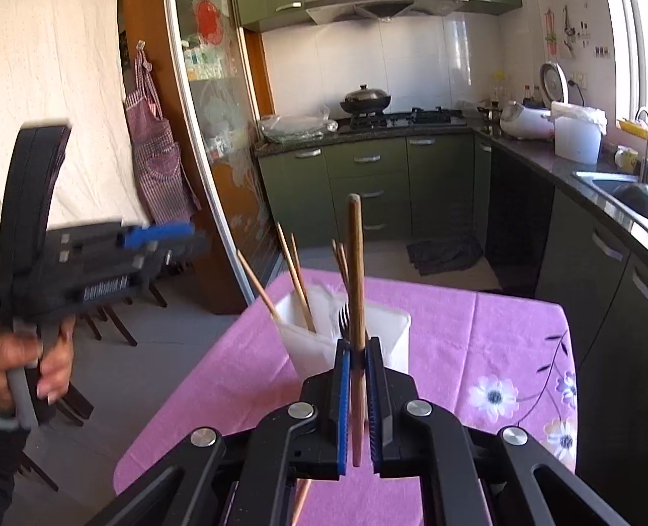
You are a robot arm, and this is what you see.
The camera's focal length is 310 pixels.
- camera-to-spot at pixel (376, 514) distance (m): 0.25
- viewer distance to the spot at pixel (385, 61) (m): 1.80
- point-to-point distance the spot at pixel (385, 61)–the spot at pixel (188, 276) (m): 2.13
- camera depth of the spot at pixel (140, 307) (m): 2.05
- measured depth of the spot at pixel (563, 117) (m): 0.80
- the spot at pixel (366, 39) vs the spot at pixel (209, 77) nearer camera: spot at pixel (209, 77)
